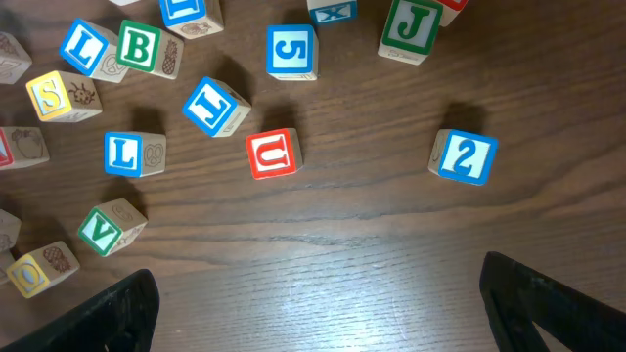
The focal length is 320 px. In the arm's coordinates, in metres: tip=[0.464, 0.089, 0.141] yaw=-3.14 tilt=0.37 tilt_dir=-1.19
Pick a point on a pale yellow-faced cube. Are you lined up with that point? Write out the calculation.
Pale yellow-faced cube: pixel (62, 92)
Spot straight below the gripper: (338, 205)
Gap right in the picture ≈ -0.199 m
Gap up in the picture ≈ 0.082 m
Picture right, in the arm's axes = (cos(yaw), sin(yaw)) = (cos(-3.14), sin(-3.14)) = (-1.000, -0.002)
Picture up, in the arm's axes = (-sin(yaw), cos(yaw)) = (0.002, -1.000)
Move = gap right × picture right + gap up × picture up = -0.199 × (-1.000, -0.002) + 0.082 × (0.002, -1.000) = (0.199, -0.082) m
New position = tip + move = (0.464, 0.089) + (0.199, -0.082) = (0.663, 0.007) m
Length of the move = √(0.199² + (-0.082)²) = 0.215 m
Lined up (within 0.02 m)? 0.215 ≥ 0.02, so no
